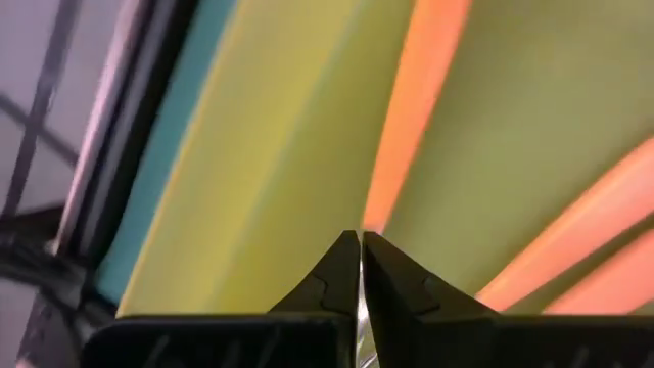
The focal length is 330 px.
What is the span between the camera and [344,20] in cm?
13.7

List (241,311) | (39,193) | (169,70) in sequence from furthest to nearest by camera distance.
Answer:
(39,193), (241,311), (169,70)

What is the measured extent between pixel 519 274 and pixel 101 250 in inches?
8.57

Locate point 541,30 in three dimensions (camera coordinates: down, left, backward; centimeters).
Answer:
(-5.8, -7.8, -12.1)

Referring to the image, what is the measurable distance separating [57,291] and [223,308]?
9.5 centimetres

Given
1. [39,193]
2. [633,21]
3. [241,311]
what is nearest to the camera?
[633,21]

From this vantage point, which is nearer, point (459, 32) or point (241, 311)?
point (459, 32)

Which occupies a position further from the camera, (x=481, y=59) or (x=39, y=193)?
(x=39, y=193)

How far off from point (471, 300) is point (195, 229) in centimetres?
13.5

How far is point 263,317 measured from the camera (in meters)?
0.035

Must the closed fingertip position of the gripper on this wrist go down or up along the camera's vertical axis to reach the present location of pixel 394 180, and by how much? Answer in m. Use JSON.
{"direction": "up", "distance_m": 0.022}

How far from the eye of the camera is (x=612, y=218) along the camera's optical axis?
0.123m

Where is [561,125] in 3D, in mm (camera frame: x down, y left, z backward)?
(-24, -89, -126)

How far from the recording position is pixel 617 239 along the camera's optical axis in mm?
124

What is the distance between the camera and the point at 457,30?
0.417 feet

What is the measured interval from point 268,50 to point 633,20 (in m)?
0.131

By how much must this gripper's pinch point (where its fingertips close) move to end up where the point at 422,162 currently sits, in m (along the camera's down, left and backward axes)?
(-0.030, -0.030, -0.033)

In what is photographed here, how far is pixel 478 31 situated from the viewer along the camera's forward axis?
4.95 inches

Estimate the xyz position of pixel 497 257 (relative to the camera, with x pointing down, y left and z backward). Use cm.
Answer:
(3.0, -7.2, -14.2)

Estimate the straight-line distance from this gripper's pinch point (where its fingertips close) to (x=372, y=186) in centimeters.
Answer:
4.6

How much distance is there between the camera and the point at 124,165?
0.569 ft

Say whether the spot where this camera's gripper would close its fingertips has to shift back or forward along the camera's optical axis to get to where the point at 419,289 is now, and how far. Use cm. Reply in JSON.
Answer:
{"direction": "back", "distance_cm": 4.3}

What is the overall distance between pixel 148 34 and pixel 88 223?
10.9 centimetres

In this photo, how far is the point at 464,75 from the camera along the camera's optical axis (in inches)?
5.14

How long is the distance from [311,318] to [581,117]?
0.450 feet

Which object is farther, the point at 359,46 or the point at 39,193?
the point at 39,193

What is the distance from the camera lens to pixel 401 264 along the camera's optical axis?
79 mm
